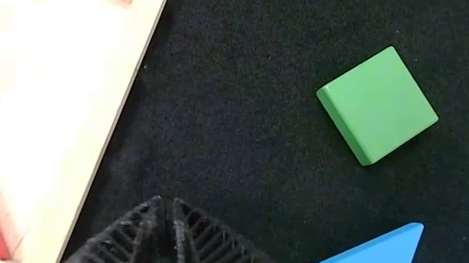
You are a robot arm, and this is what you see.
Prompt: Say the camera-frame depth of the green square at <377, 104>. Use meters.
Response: Approximately 0.162 meters.

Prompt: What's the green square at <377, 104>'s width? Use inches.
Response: I'd put it at 1.5 inches.

